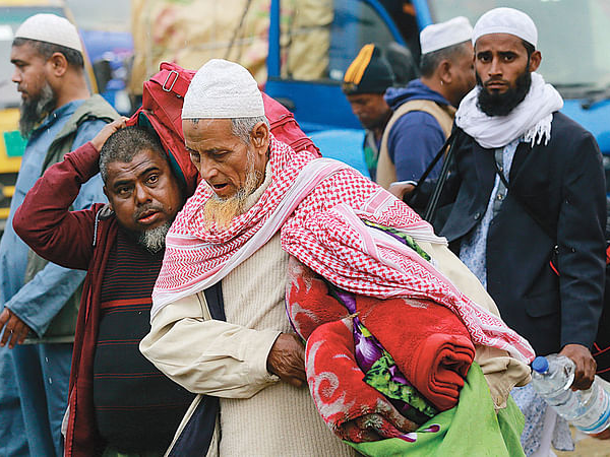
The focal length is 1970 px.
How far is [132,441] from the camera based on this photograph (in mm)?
6383

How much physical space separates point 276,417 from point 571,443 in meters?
2.85

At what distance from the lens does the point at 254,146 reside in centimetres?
554

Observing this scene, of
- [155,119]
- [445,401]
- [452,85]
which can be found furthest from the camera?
[452,85]

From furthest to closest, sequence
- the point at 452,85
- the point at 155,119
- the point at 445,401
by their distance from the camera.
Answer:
the point at 452,85
the point at 155,119
the point at 445,401

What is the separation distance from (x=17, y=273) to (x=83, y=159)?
2042mm

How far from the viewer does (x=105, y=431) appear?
21.1 feet

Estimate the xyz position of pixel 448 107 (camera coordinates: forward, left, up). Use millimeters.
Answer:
(10812, -790, 667)

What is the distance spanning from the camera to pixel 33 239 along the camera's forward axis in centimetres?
702

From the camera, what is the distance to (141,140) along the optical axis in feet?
21.9

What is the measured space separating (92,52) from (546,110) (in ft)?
93.1

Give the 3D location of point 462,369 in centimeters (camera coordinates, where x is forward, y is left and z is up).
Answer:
(487, -39, -35)

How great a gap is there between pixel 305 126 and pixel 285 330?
12520 millimetres

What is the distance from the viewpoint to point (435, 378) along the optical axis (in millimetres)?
4719

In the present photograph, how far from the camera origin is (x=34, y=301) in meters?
8.20

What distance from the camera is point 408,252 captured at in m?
5.17

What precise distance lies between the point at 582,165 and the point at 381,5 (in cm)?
934

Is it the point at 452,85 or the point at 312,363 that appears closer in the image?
the point at 312,363

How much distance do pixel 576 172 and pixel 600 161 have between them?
15 centimetres

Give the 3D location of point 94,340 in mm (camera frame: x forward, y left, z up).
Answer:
(6512, 697, -371)

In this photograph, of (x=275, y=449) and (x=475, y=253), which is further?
(x=475, y=253)

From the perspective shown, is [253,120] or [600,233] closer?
[253,120]

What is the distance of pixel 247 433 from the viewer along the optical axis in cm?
542
